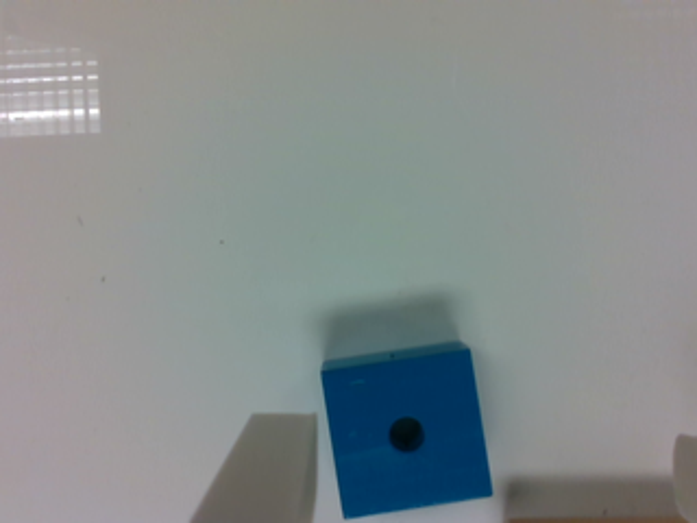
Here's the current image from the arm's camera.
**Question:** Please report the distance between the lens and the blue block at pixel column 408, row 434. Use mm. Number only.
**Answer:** 320

